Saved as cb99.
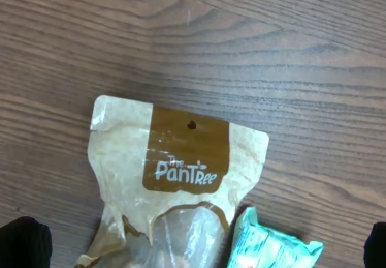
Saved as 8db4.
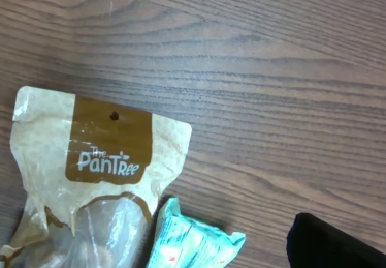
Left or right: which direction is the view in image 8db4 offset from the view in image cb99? right
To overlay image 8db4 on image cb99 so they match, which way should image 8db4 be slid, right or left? right
